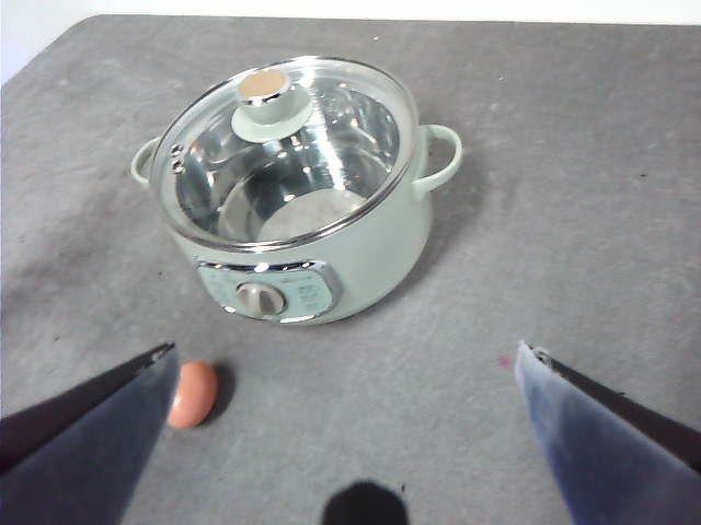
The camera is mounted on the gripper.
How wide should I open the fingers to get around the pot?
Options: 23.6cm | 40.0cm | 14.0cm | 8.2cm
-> 23.6cm
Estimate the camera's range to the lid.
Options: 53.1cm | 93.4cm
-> 53.1cm
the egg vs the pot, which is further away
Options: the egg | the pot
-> the pot
